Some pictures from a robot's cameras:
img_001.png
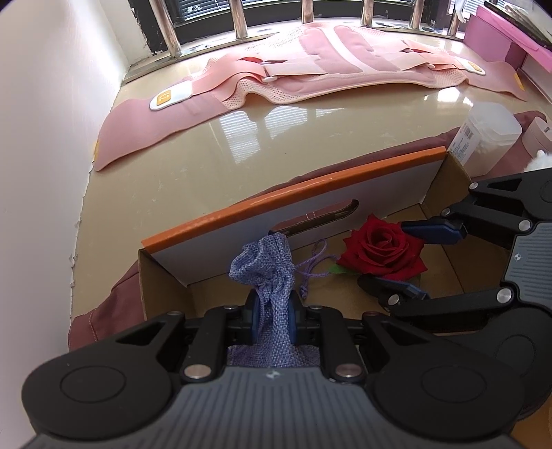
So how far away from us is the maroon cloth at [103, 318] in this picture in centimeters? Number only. 18.2
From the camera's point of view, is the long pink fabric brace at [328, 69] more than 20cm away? yes
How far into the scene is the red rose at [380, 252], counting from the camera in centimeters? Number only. 15.6
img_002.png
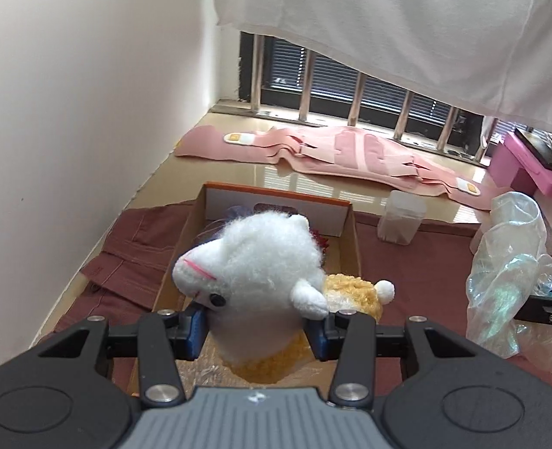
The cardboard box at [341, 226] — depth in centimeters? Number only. 50.6
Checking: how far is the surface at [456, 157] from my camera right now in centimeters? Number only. 80.0
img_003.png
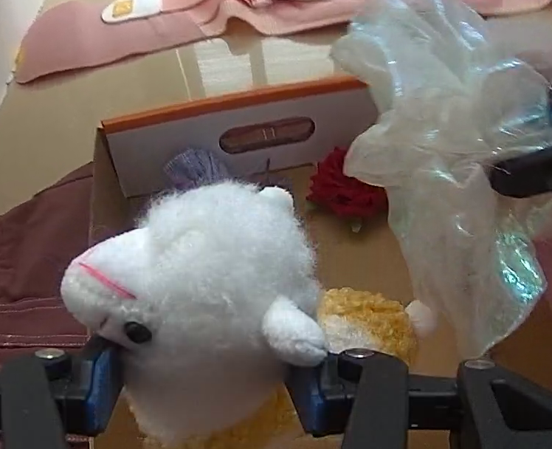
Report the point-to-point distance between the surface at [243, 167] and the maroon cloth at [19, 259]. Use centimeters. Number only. 17.5
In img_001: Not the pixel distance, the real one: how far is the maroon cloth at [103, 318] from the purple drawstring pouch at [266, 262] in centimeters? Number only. 16.2
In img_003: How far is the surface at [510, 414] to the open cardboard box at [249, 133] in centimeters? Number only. 30.9
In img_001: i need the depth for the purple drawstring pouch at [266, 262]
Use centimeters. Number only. 14.3
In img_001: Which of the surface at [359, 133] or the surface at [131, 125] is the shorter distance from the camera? surface at [359, 133]
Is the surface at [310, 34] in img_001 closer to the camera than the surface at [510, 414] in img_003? no
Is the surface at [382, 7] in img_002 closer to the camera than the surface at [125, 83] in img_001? no
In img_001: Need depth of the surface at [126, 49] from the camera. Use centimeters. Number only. 39.7
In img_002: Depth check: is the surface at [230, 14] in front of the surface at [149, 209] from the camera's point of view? no
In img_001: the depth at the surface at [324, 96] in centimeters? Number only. 29.4
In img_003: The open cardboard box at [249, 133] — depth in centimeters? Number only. 37.7
